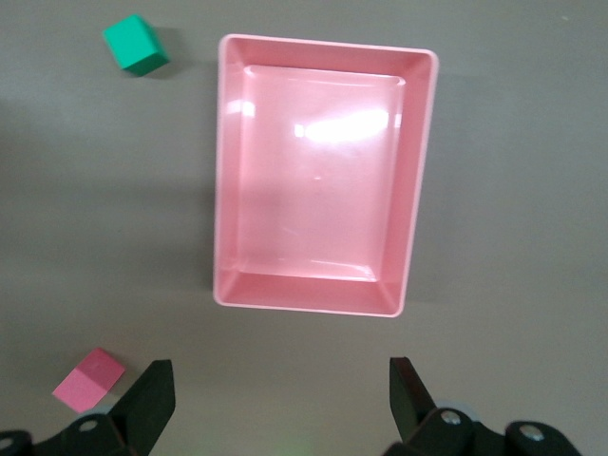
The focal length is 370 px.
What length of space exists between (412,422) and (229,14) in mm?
520

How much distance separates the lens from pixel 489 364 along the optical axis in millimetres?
596

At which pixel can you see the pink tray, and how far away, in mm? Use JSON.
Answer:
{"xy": [416, 180], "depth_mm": 439}

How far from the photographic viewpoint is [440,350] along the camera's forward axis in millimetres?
591

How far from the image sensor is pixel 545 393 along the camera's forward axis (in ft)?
1.994

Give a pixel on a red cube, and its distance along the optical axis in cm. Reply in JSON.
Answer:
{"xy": [87, 378], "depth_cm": 54.2}

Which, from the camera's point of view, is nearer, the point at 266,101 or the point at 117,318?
the point at 266,101

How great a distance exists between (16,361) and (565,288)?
892 millimetres

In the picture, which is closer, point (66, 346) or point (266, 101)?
point (266, 101)

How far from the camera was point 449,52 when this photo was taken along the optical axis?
48.9 centimetres

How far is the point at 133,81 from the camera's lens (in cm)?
50.2

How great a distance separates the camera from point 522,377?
0.601 m

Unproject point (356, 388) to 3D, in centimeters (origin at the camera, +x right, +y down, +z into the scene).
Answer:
(8.4, 26.4, 60.9)

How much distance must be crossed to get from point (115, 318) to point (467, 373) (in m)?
0.580

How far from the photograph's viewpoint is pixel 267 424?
0.628 m

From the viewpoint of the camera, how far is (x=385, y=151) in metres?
0.519

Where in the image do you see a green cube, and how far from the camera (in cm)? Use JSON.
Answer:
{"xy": [136, 45], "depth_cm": 44.3}

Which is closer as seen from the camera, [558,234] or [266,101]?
[266,101]

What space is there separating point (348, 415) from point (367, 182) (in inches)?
15.56

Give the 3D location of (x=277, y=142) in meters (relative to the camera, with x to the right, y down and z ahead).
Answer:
(-0.040, -0.122, 0.518)
